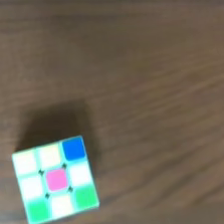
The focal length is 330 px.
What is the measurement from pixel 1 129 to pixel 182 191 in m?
0.18

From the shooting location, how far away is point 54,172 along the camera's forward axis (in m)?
0.24

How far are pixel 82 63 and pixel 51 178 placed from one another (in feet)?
0.40

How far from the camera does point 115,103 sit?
32.1 cm

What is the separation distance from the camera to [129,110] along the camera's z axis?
1.063 feet

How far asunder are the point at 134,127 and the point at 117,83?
46 mm

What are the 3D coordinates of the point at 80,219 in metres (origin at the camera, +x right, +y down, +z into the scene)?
(-0.029, 0.100, 0.299)

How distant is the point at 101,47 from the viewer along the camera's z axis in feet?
1.06

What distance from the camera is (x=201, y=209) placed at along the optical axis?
0.33 m

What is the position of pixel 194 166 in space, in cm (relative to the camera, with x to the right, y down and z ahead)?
(7.8, 5.3, 33.5)

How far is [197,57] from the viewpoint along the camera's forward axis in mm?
349

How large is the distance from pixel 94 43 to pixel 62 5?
1.88 inches

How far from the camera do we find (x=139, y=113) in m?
0.33

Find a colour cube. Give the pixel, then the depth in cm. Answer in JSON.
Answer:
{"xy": [55, 181], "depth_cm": 24.2}

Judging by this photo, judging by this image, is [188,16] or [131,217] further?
[188,16]

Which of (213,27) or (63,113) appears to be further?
(213,27)

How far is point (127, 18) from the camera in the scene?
0.33 m

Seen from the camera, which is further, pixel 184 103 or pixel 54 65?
pixel 184 103
